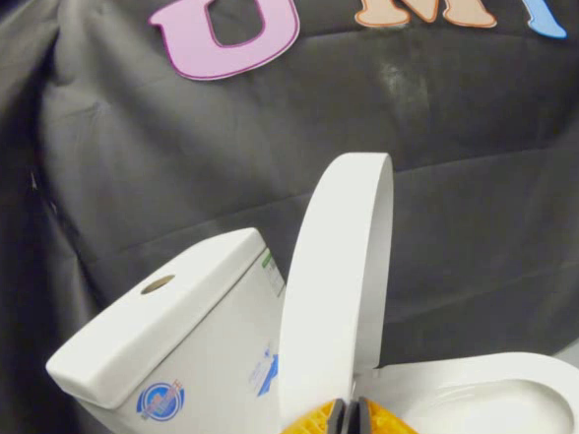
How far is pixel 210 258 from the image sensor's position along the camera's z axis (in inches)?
16.60

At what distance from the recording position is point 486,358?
1.245 feet

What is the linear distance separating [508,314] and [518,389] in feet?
1.39

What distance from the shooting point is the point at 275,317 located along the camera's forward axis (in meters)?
0.45

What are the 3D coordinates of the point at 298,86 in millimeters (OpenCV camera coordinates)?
(4, -302, 600)

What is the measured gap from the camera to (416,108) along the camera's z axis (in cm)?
60.2

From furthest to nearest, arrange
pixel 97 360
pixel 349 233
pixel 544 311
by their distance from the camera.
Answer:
pixel 544 311, pixel 97 360, pixel 349 233

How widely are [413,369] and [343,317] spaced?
0.40 m

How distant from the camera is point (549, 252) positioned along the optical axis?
656mm

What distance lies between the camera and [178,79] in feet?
1.95

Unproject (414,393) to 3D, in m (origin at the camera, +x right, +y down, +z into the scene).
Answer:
(0.175, 0.292, 0.377)

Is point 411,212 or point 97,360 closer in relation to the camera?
point 97,360

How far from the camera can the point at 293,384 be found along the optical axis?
0.394 ft

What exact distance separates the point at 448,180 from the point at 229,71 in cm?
52.8

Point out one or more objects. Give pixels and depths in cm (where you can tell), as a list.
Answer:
- white tank (181, 337): 28.6 cm
- seat ring (565, 386)
- bowl (496, 420): 33.3 cm

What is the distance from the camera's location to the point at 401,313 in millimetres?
687

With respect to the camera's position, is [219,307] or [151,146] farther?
[151,146]

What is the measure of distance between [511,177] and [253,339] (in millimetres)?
681
